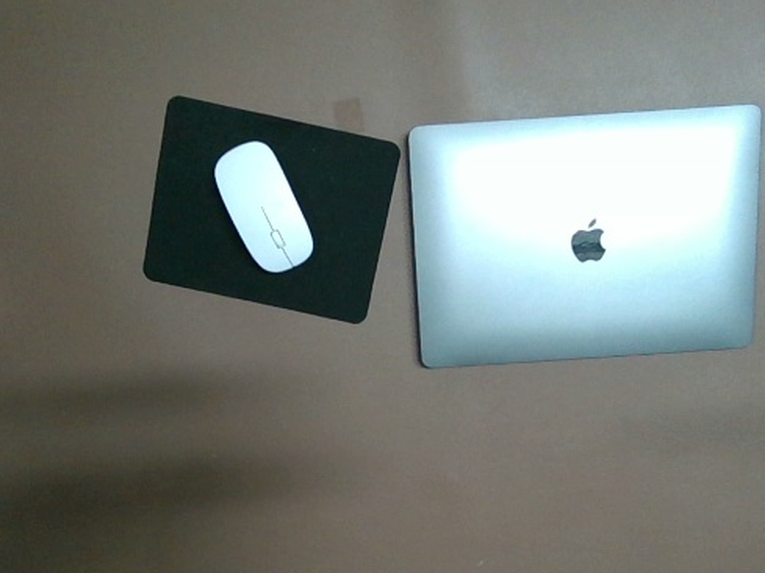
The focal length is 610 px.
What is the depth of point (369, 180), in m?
0.532
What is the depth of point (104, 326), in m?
0.557
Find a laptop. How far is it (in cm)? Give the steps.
Pixel: (593, 235)
Edge pixels: (415, 247), (756, 225)
Size in pixels = √((756 − 415)² + (247 − 225)²) = 342 px
Physical size ≈ 30.2 cm
Distance = focal length × physical size / size in pixels = 610 × 30.2 / 342 = 53.9 cm
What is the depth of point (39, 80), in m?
0.518
